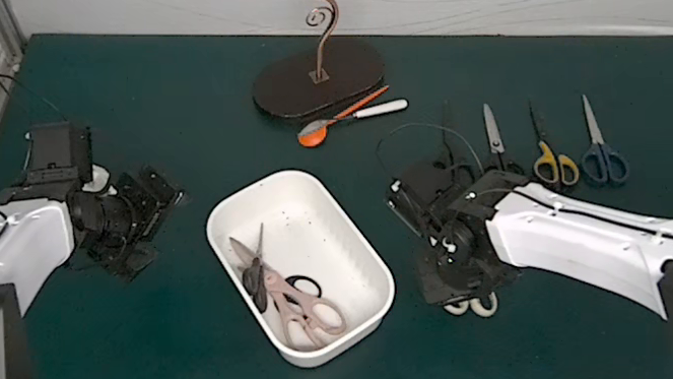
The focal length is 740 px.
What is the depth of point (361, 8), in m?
1.230
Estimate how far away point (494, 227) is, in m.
0.653
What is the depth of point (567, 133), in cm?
110.9
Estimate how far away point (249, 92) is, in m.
1.163
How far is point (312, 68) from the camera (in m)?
1.153
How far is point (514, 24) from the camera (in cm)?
123.6
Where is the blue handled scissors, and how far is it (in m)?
(601, 163), 1.074 m
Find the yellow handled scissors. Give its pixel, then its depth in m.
(551, 169), 1.076 m
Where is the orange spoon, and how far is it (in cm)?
(312, 134), 111.2 cm
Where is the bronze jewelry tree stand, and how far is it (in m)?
(329, 79), 1.165 m
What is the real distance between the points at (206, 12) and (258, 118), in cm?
21.2
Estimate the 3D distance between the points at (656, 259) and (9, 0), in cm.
104.8
